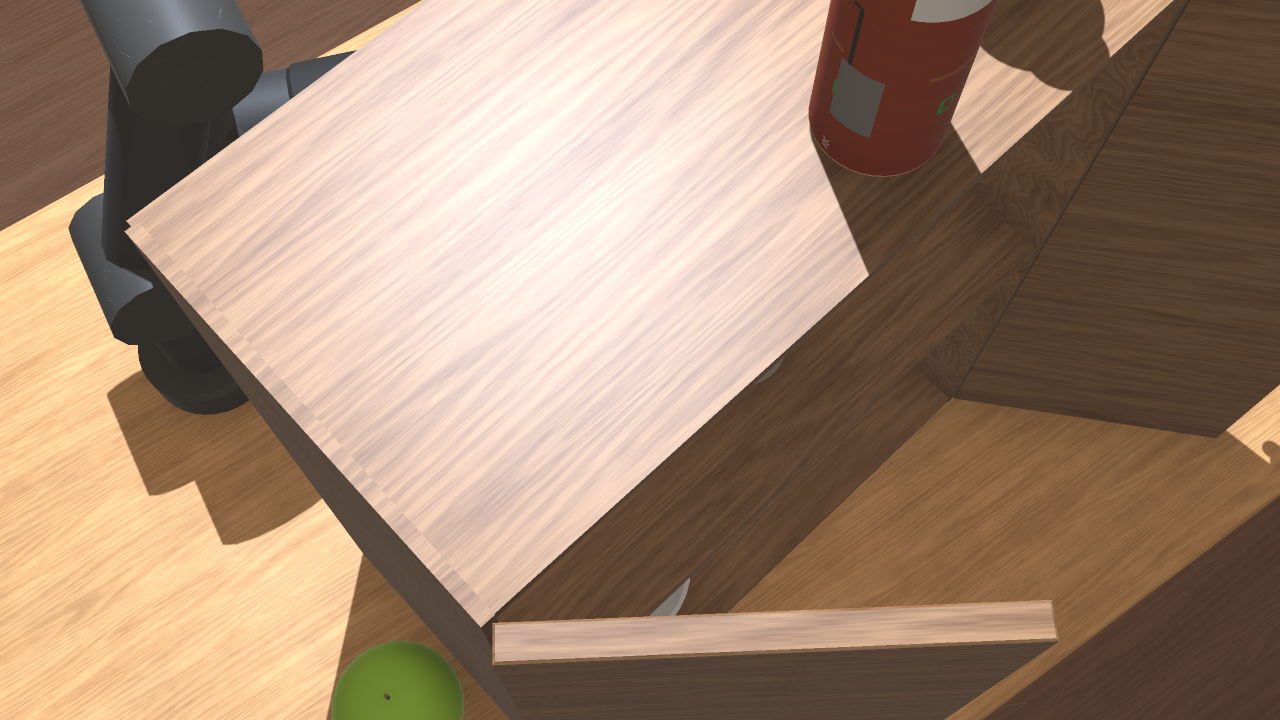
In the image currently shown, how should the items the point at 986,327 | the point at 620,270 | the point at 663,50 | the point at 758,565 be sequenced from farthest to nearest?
the point at 758,565, the point at 986,327, the point at 663,50, the point at 620,270

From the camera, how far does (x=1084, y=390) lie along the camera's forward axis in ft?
3.132

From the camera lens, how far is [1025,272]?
0.812 meters

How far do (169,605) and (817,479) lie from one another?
0.456 meters

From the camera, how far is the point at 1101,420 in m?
0.999

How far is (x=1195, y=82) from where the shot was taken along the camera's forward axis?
0.623 m

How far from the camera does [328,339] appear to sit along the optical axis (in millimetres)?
501

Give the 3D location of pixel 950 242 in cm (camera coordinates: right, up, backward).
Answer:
(17.5, 6.6, -78.3)

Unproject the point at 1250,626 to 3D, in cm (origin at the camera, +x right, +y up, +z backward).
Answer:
(70.5, -30.8, -160.6)

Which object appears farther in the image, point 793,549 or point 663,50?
point 793,549

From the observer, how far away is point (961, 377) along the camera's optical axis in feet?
3.163

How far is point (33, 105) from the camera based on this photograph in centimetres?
187.0

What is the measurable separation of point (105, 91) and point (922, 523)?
1377mm

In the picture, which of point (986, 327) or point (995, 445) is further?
point (995, 445)

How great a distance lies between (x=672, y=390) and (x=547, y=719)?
0.172 metres

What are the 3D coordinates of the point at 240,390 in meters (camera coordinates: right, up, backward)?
(-0.283, -0.022, -0.984)

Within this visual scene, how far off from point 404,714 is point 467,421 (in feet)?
1.374

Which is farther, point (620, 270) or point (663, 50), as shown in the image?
point (663, 50)

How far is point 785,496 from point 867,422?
0.269 feet

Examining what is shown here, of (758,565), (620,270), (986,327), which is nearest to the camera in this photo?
(620,270)

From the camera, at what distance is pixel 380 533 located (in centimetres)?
56.3

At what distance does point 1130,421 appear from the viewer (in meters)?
0.992

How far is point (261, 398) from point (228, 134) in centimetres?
35.1
